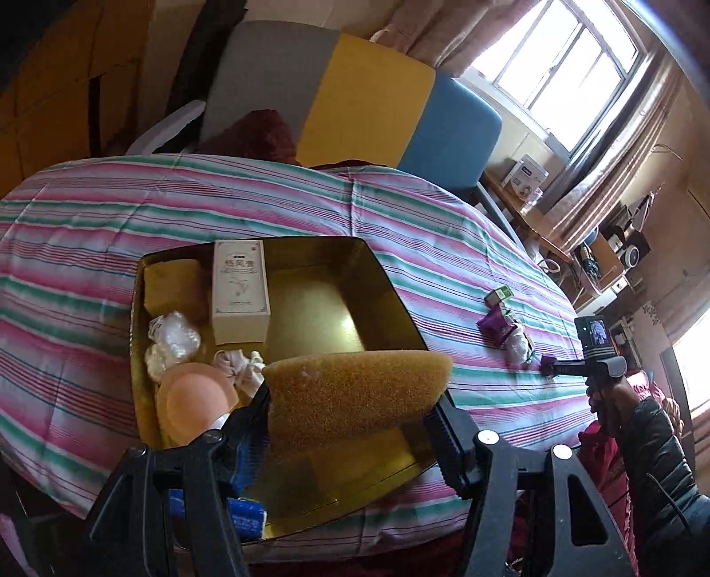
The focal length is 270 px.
With the spot at column 354, row 305 set to zero depth, the spot at column 472, row 316 sits at 9 cm.
With the spot at column 378, row 462 set to zero depth, the spot at column 491, row 423 sits at 8 cm.
With the spot at column 291, row 515 set to zero depth, the spot at column 547, row 310 sits at 41 cm.
The spot at column 247, row 152 is at a depth of 69 cm.
